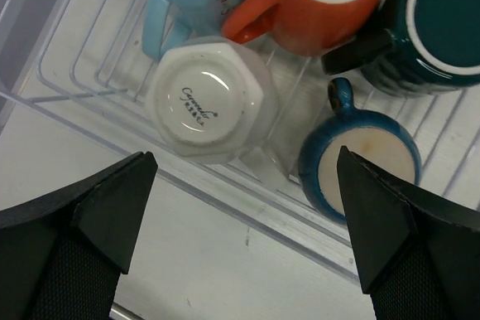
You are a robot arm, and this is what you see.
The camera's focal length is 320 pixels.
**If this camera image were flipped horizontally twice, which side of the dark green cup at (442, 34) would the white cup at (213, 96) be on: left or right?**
Left

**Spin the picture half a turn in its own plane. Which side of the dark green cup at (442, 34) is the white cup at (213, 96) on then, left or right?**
Right

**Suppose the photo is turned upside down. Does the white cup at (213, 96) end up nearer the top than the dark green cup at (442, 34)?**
Yes

